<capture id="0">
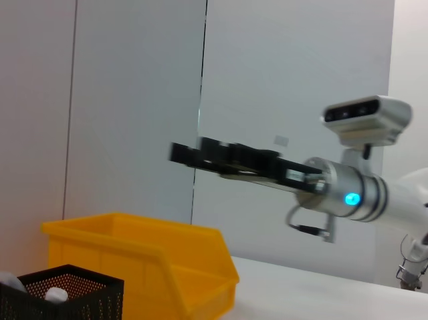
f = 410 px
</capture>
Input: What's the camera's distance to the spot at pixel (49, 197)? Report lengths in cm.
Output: 56.9 centimetres
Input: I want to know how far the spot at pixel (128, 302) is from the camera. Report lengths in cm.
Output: 46.2 centimetres
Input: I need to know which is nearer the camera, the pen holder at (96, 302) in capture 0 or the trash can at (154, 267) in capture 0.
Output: the pen holder
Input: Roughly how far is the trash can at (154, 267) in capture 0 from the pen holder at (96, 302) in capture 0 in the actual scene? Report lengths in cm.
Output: 12.1 centimetres
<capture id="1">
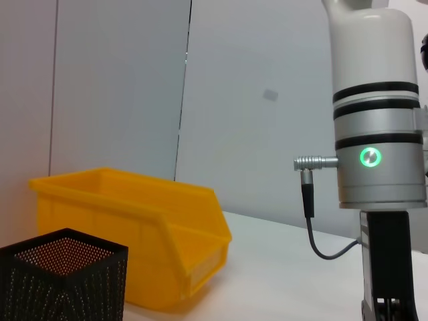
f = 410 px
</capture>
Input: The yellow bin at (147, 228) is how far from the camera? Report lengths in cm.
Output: 43.6 centimetres
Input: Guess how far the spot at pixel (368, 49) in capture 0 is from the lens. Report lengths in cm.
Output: 82.4 centimetres
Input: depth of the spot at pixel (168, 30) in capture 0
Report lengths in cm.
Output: 81.0 centimetres
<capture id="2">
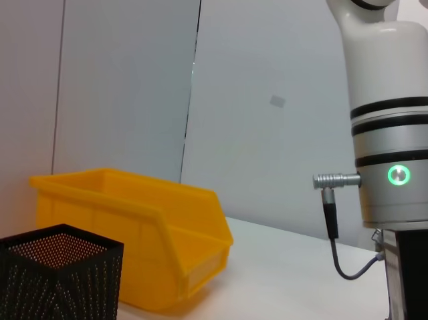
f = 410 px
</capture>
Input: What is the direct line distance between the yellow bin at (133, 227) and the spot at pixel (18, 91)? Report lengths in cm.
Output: 22.4 centimetres
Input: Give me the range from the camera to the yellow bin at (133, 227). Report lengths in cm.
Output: 43.9 centimetres
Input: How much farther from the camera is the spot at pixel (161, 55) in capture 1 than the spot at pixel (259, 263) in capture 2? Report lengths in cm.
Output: 16.2 centimetres
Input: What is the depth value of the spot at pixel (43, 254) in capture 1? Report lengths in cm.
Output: 35.3 centimetres
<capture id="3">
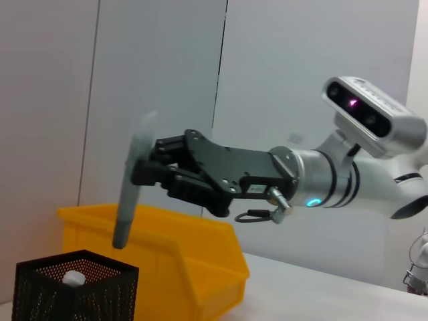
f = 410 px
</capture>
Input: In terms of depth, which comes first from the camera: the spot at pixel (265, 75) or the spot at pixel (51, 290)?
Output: the spot at pixel (51, 290)
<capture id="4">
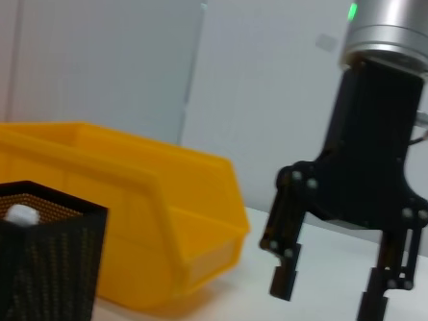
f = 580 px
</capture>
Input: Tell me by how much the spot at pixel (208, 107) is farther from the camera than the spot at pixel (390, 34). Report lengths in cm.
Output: 62.7 centimetres
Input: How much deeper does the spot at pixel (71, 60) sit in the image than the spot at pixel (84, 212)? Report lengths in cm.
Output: 29.3 centimetres
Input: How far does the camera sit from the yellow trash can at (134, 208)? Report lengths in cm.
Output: 45.2 centimetres
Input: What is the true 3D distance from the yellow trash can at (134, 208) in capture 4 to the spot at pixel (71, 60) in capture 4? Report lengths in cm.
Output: 27.4 centimetres
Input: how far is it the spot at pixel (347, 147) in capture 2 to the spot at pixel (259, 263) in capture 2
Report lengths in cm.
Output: 33.1 centimetres
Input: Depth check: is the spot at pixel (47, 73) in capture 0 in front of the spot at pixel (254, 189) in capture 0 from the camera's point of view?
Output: yes
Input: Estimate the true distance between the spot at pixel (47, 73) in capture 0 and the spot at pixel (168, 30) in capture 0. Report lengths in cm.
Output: 32.6 centimetres
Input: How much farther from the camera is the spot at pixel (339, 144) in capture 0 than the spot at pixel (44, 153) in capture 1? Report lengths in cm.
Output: 28.8 centimetres
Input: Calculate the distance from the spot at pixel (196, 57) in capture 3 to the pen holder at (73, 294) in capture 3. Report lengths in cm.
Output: 64.2 centimetres
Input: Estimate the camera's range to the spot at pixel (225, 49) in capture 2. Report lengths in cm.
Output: 88.9 centimetres
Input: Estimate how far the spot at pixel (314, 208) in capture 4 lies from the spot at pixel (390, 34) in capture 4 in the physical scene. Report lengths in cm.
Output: 10.0 centimetres
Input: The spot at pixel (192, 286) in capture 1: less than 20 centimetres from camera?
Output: no
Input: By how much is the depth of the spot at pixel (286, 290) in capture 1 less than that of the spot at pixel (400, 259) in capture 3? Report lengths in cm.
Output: 164.2 centimetres
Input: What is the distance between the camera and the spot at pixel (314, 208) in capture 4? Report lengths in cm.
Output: 32.6 centimetres
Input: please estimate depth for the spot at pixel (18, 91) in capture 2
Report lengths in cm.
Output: 49.6 centimetres
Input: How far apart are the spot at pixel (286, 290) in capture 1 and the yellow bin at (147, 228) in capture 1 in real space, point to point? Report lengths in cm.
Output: 22.8 centimetres
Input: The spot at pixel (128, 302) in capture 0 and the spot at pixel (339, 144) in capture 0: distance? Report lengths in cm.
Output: 55.9 centimetres
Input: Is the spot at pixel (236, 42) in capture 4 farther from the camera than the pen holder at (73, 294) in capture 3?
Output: yes
